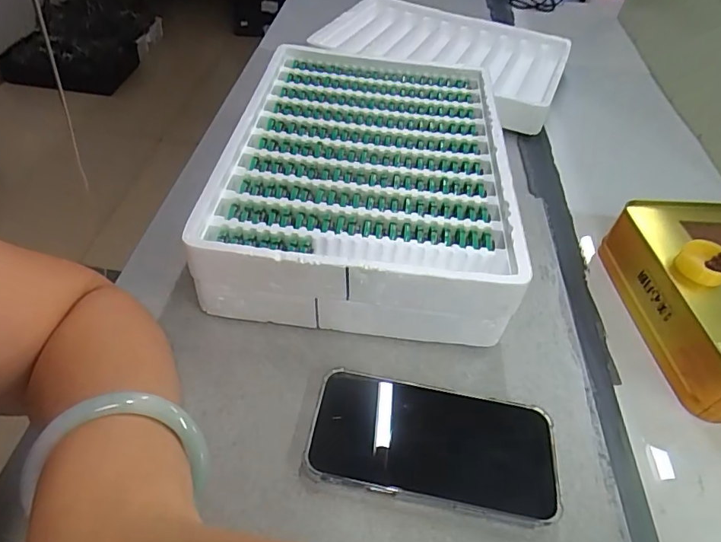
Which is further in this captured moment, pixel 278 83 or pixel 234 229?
pixel 278 83

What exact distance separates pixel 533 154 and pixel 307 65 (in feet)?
0.979

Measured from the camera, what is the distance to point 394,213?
15.04 inches

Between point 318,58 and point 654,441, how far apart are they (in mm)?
493

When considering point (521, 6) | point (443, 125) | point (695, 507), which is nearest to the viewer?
point (695, 507)

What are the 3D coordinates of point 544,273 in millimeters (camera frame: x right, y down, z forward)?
(176, 3, 458)

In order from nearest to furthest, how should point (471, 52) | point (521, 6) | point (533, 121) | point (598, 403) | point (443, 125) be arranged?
point (598, 403)
point (443, 125)
point (533, 121)
point (471, 52)
point (521, 6)

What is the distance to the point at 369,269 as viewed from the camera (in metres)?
0.326

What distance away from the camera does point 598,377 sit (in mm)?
386

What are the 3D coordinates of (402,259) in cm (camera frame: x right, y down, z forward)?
(3.1, -0.8, 34.6)

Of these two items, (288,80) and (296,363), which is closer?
(296,363)

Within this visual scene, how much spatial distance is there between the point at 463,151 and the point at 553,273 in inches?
5.73

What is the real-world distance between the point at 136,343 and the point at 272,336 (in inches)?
5.52

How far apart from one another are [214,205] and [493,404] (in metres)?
0.258

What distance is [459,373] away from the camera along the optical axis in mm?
376

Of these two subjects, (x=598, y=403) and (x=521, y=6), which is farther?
(x=521, y=6)

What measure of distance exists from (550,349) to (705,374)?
0.106 meters

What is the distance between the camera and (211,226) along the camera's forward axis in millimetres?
353

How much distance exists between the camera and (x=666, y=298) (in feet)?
1.304

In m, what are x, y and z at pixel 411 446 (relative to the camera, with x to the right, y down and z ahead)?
(0.035, 0.119, 0.322)

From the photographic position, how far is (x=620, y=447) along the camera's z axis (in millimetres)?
347

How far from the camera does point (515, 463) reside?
0.312 meters

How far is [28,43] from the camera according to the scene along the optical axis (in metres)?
1.954
